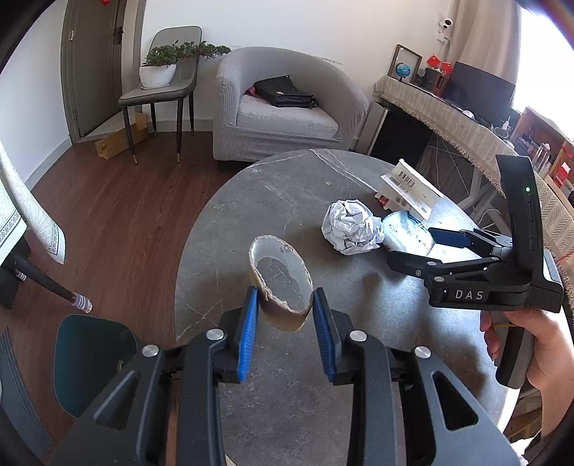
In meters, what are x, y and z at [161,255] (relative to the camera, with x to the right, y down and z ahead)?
(-0.456, 0.068, 0.725)

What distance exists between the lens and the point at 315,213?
224 mm

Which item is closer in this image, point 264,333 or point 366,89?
point 264,333

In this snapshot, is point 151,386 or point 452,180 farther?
point 452,180

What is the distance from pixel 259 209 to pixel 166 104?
1584 millimetres

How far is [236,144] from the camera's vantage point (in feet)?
3.07

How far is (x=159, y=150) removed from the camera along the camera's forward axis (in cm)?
118.1

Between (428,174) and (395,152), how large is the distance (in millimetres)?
320

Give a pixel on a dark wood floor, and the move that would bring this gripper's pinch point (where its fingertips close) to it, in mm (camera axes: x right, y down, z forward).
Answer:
(118, 215), offset (-758, -135, 664)

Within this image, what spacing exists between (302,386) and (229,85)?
0.94 m

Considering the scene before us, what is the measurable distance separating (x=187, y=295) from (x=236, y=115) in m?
0.91

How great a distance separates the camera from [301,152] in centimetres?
31.2

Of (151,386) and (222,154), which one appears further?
(222,154)

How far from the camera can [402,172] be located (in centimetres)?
24.0

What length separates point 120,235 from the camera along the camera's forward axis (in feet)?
2.40

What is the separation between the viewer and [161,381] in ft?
0.17

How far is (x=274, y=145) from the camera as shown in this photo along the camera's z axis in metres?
0.96

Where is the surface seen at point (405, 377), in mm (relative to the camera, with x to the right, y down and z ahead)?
(44, 52, 60)

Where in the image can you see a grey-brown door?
(93, 65)
